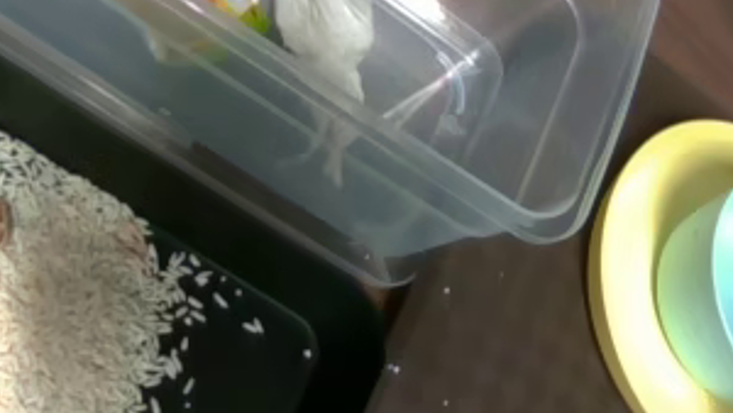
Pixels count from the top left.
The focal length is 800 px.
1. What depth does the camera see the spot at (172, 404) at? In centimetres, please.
29.5
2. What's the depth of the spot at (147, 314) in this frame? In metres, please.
0.299
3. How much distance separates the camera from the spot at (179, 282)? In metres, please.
0.309
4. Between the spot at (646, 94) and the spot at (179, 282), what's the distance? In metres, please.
0.285
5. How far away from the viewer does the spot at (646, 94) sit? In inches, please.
17.9
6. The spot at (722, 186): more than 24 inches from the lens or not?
no
